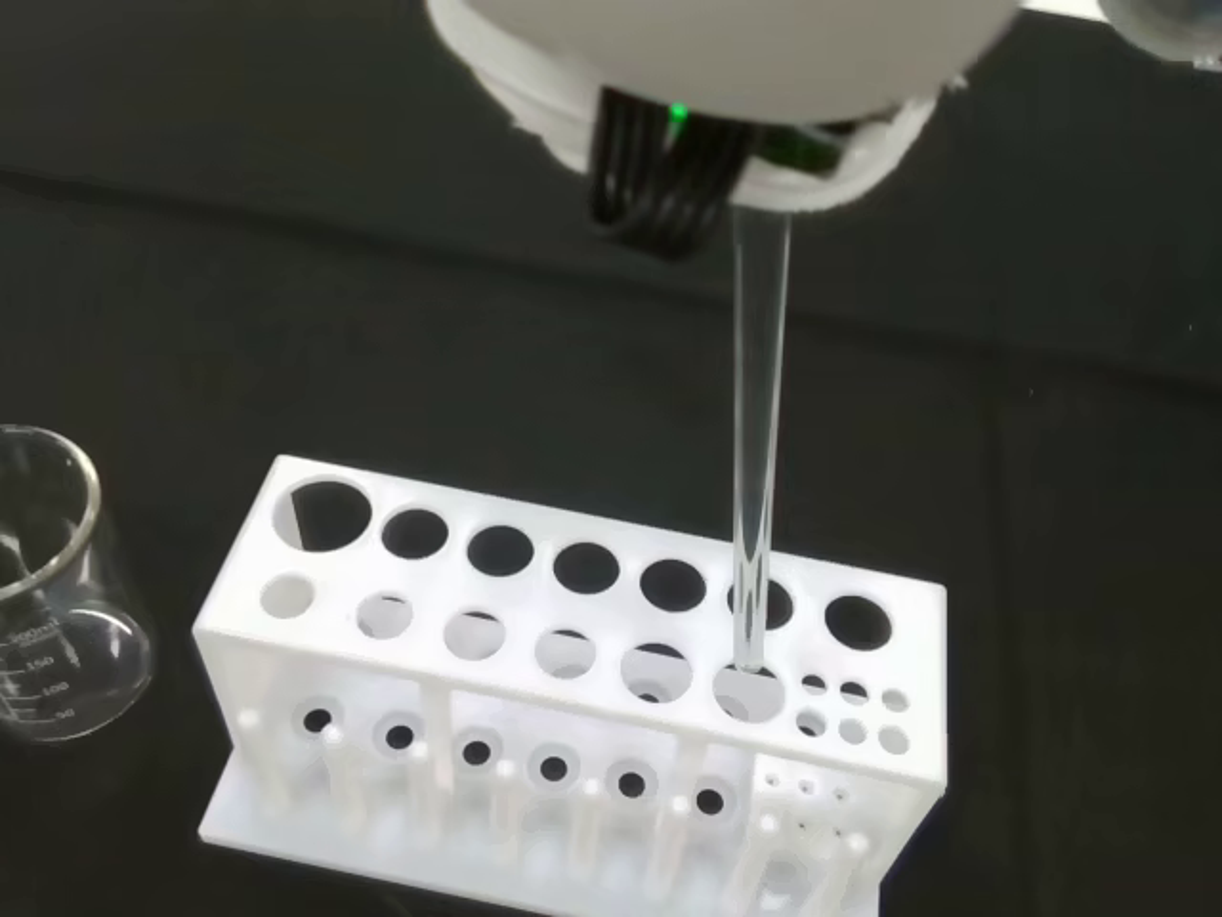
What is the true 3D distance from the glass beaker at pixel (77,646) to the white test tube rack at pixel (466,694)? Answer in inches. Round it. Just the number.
5
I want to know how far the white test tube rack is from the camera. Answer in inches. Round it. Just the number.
17
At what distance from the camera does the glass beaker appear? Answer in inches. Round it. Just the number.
15
